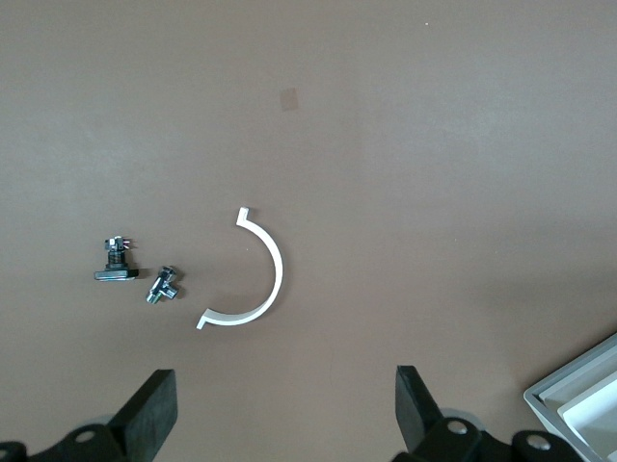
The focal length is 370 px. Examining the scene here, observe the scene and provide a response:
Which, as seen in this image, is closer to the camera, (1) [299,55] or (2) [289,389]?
(1) [299,55]

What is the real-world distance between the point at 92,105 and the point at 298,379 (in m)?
0.52

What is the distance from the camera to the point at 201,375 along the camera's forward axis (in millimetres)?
589

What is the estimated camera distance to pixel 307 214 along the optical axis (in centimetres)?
55.1

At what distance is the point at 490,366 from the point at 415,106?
40.9cm

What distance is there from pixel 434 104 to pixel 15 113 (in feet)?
1.99

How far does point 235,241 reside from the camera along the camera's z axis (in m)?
0.56

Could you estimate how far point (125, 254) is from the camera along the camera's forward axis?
1.858ft

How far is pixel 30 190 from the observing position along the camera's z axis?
55.8 centimetres

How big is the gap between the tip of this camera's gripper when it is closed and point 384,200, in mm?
414

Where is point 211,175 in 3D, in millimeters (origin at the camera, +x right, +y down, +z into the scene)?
(-146, -87, 548)

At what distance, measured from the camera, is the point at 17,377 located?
1.959 ft

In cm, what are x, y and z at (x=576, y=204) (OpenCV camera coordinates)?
(38.4, -4.5, 53.8)

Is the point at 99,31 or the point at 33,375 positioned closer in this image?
the point at 99,31

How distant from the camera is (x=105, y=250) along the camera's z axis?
565 mm

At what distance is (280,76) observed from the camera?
527 mm

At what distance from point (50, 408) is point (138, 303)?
0.24 m

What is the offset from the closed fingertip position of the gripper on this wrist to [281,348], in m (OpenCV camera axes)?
(-0.035, 0.115, 0.415)

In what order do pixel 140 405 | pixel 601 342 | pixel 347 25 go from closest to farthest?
pixel 140 405 < pixel 347 25 < pixel 601 342

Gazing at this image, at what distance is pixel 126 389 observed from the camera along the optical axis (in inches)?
23.44

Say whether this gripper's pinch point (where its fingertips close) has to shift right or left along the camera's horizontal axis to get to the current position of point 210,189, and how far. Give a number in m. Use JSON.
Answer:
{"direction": "left", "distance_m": 0.138}

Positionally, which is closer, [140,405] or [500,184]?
[140,405]

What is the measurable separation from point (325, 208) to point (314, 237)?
0.149 feet

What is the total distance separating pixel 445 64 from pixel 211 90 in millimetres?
332

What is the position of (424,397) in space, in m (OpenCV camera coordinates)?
(0.037, 0.054, 0.122)

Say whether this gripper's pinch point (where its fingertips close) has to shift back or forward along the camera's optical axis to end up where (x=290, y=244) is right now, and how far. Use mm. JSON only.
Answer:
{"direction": "forward", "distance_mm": 393}

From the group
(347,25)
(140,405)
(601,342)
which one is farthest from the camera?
(601,342)
